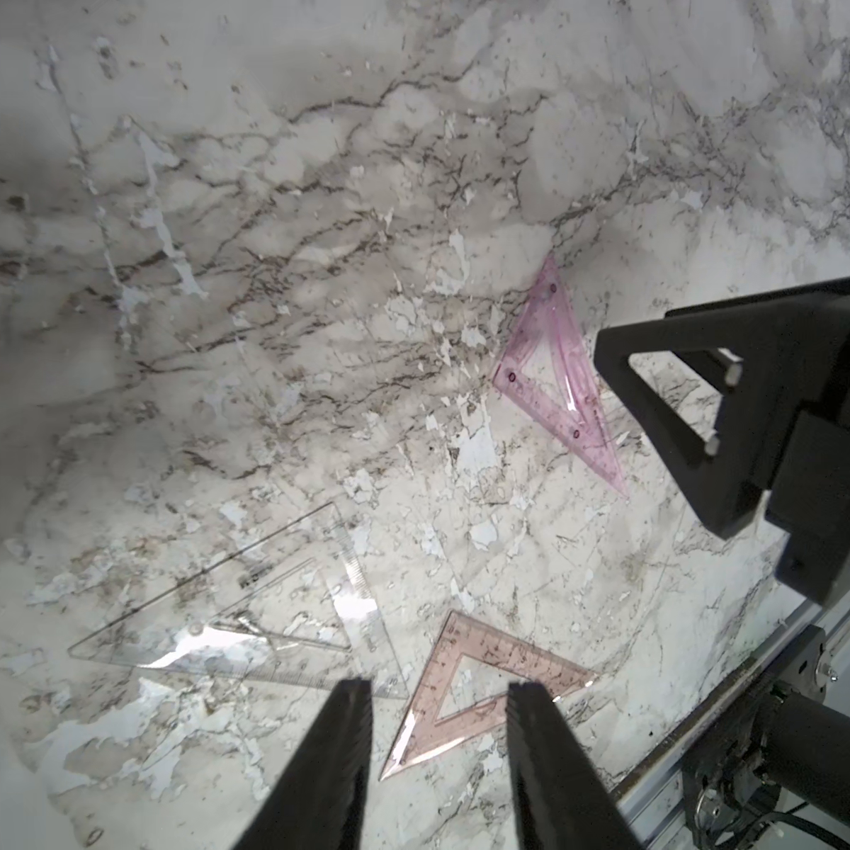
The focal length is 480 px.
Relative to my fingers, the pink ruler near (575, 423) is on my right.
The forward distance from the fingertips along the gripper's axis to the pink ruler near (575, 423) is 6.3 inches.
